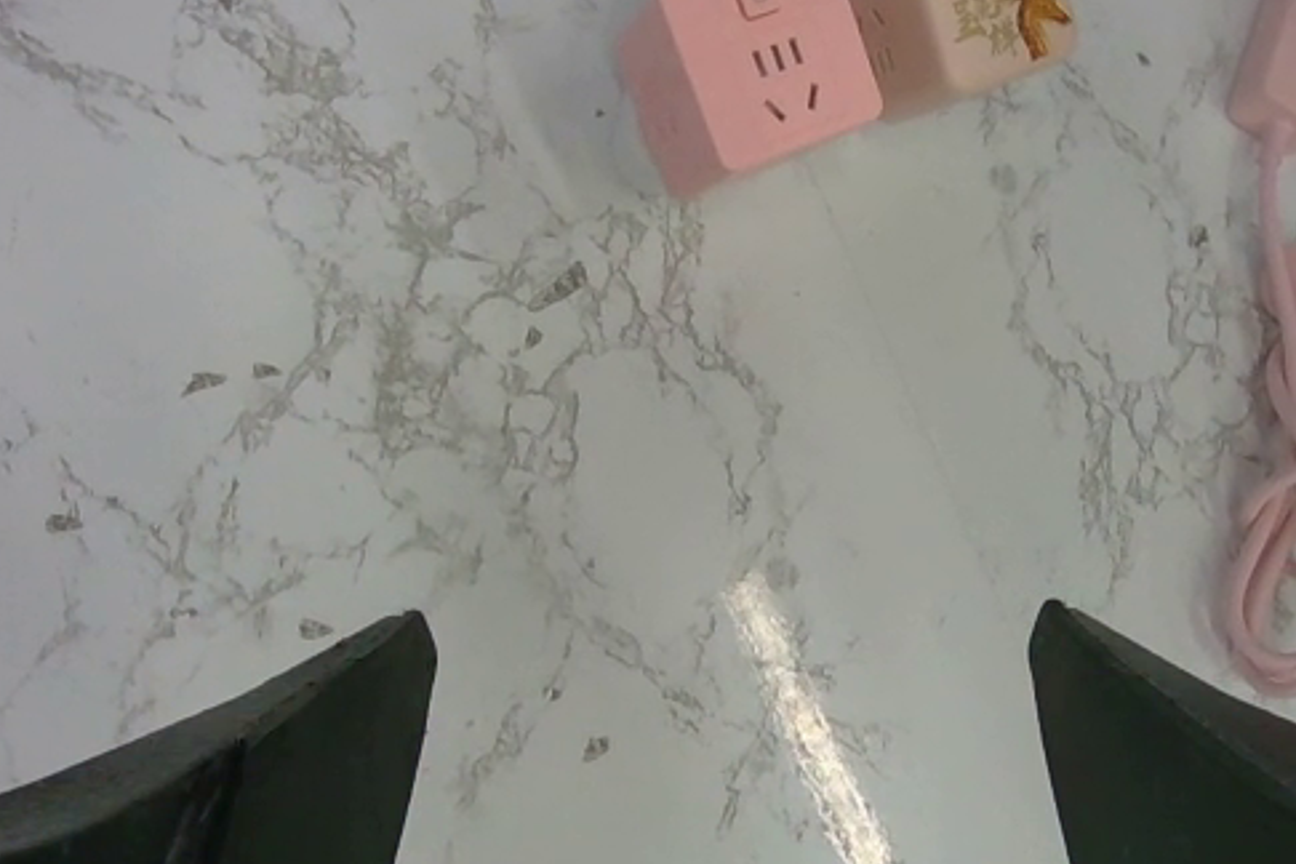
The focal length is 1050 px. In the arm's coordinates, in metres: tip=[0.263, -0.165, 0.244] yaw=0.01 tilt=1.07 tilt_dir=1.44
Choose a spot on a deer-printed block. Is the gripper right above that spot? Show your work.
Deer-printed block: at (966, 12)
Where the gripper would land: (583, 668)
Offset right in the image ≈ 0.110 m
Offset up in the image ≈ 0.208 m
Image right, in the arm's axes = (cos(yaw), sin(yaw)) = (cos(0.01), sin(0.01)) = (1.000, 0.010)
Image up, in the arm's axes = (-sin(yaw), cos(yaw)) = (-0.010, 1.000)
Move = offset right · image right + offset up · image up = 0.110 · (1.000, 0.010) + 0.208 · (-0.010, 1.000) = (0.108, 0.209) m
Target = tip + move = (0.263, -0.165) + (0.108, 0.209) = (0.371, 0.044) m
Distance to move = √(0.108² + 0.209²) = 0.235 m
Lined up (within 0.02 m)? 0.235 ≥ 0.02, so no
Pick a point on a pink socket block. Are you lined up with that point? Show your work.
Pink socket block: at (745, 70)
Where the gripper would land: (583, 668)
Offset right in the image ≈ 0.036 m
Offset up in the image ≈ 0.176 m
Image right, in the arm's axes = (cos(yaw), sin(yaw)) = (cos(0.01), sin(0.01)) = (1.000, 0.010)
Image up, in the arm's axes = (-sin(yaw), cos(yaw)) = (-0.010, 1.000)
Move = offset right · image right + offset up · image up = 0.036 · (1.000, 0.010) + 0.176 · (-0.010, 1.000) = (0.034, 0.176) m
Target = tip + move = (0.263, -0.165) + (0.034, 0.176) = (0.297, 0.011) m
Distance to move = √(0.034² + 0.176²) = 0.179 m
Lined up (within 0.02 m)? 0.179 ≥ 0.02, so no
